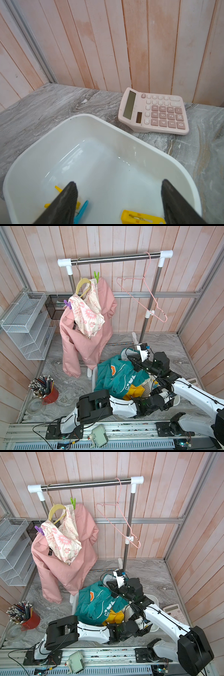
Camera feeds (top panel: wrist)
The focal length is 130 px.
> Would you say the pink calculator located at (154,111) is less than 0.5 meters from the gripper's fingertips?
Yes
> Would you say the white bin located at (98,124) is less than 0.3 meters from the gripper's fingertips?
Yes
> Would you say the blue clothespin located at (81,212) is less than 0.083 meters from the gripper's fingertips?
No
